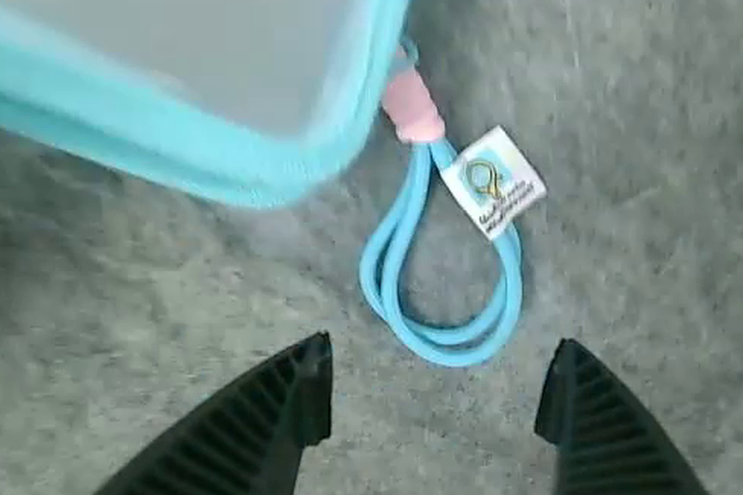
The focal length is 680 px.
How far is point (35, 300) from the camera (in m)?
0.240
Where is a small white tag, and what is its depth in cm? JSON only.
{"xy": [491, 178], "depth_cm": 23.9}
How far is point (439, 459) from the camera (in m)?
0.259
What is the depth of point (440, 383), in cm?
25.3
